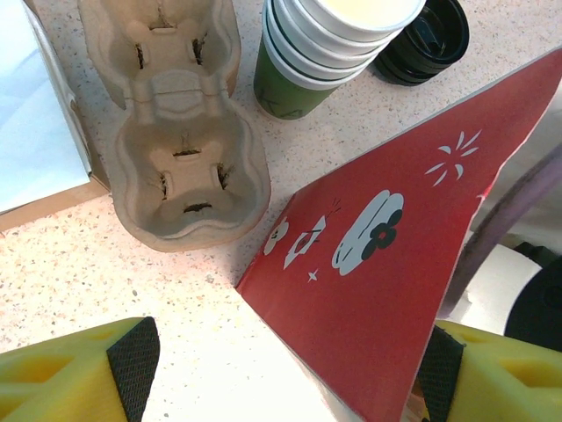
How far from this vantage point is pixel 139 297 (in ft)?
0.957

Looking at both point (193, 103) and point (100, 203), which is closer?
point (193, 103)

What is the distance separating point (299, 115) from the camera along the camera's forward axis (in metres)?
0.326

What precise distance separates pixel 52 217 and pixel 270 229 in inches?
7.35

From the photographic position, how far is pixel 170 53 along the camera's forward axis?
0.279 m

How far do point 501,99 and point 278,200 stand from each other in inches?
9.58

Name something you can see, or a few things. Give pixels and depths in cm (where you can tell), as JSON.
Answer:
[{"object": "empty pulp carrier", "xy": [171, 132], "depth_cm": 24.8}, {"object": "white sheet", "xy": [35, 105], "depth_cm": 23.6}, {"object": "red bag wall", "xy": [378, 265]}]

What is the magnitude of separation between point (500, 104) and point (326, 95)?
19.2 cm

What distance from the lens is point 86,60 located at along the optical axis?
1.011 feet

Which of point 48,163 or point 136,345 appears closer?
point 136,345

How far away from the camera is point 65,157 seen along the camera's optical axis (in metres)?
0.235

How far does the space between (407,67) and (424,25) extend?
50 mm

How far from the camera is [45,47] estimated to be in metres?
0.252

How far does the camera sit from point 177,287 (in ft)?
0.987

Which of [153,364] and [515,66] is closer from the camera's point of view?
[153,364]

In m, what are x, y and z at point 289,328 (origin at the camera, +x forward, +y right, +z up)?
(0.145, 0.004, -0.050)

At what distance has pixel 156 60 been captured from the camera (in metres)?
0.276

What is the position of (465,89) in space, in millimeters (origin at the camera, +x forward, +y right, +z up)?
(417, 228, 149)
